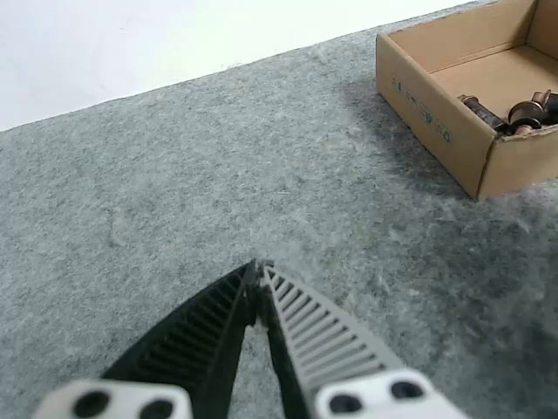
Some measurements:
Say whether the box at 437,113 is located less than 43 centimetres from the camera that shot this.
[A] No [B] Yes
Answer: [B]
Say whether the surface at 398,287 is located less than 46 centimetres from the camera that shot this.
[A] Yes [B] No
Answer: [A]
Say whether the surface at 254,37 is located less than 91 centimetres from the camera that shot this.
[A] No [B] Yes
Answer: [B]
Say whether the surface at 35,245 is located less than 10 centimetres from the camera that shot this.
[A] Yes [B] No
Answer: [B]
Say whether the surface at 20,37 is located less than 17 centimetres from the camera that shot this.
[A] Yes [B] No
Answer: [B]
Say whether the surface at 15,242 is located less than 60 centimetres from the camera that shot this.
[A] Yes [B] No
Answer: [A]
